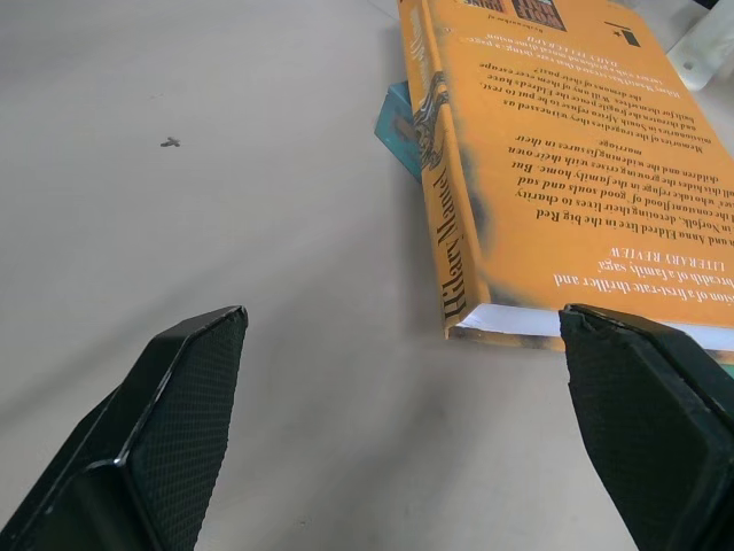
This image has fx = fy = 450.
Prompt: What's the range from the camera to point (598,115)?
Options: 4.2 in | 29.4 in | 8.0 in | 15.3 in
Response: 8.0 in

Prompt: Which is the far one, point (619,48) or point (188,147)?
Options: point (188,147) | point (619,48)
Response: point (619,48)

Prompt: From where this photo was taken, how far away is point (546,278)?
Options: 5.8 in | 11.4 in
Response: 5.8 in

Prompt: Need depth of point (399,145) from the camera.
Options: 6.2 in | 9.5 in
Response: 9.5 in

